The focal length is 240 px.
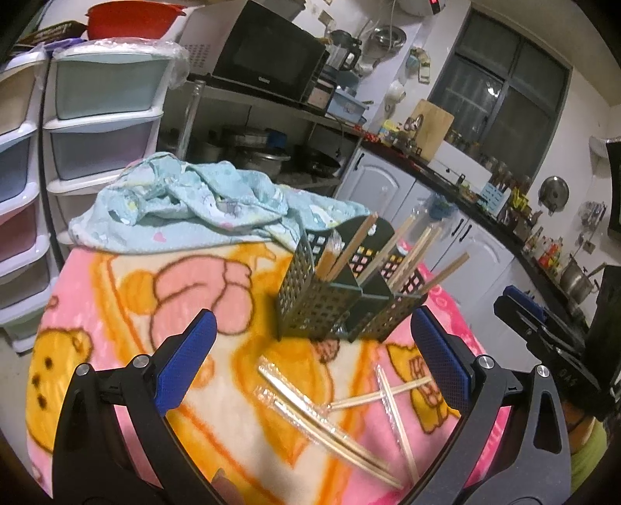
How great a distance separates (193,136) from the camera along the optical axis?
878 mm

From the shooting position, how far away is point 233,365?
0.23 m

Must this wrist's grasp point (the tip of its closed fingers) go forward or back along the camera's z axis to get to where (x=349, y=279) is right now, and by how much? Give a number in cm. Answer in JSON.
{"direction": "forward", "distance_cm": 14.5}

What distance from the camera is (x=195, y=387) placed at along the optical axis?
0.620 ft

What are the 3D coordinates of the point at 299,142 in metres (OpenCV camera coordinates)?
(-0.077, -0.716, 1.534)

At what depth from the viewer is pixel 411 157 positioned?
5.604ft

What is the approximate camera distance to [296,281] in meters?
0.27

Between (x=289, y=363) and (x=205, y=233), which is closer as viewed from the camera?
(x=289, y=363)

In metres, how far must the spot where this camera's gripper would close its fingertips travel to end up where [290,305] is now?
0.15

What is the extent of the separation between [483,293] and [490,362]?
1623mm

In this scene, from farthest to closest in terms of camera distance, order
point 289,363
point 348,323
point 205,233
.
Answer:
1. point 205,233
2. point 348,323
3. point 289,363

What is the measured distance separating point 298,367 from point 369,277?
0.15 metres

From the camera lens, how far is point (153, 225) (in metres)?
0.33

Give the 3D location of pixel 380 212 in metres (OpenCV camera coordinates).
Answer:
(0.456, -0.227, 1.511)

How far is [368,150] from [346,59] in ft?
2.17

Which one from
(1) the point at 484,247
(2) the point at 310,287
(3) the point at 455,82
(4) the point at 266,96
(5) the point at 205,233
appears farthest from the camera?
(3) the point at 455,82

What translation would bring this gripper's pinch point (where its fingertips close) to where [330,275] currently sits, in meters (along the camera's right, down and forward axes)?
(0.020, -0.007, 0.103)

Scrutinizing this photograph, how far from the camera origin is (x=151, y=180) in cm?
40.4

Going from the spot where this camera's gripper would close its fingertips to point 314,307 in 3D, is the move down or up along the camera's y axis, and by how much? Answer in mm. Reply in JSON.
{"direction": "down", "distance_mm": 30}

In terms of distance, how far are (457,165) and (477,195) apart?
1.028 feet

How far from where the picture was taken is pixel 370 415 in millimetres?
233

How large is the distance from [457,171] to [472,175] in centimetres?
13.3

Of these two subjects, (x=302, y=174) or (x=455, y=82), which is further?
(x=455, y=82)

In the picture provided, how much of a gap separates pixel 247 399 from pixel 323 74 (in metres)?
1.09

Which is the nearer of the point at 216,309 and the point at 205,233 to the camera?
the point at 216,309

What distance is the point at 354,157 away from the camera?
1460 millimetres

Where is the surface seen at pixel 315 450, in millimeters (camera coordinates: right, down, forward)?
(6, 207, 180)
